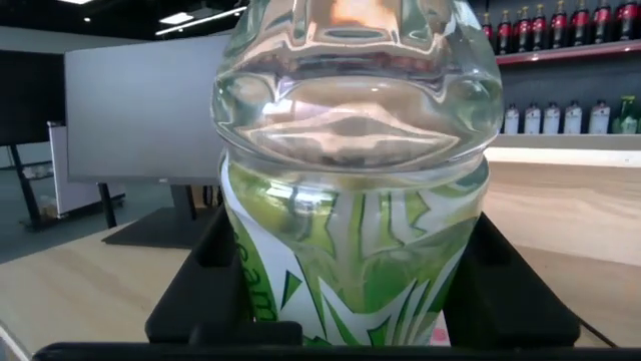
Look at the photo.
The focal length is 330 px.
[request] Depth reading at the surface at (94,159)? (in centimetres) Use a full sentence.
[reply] Seen from the camera, the surface at (94,159) lies at a depth of 67.6cm.
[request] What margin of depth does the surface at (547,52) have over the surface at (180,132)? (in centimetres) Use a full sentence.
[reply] Compared with the surface at (180,132), the surface at (547,52) is farther from the lens by 91.1cm.
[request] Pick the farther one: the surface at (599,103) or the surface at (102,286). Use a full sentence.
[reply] Of the surface at (599,103) and the surface at (102,286), the one with the larger depth is the surface at (599,103).
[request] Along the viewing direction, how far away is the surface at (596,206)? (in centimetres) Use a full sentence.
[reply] From the viewpoint of this photo, the surface at (596,206) is 44.7cm away.
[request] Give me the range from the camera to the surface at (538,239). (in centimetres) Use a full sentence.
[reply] The distance between the lens and the surface at (538,239) is 49.3cm.
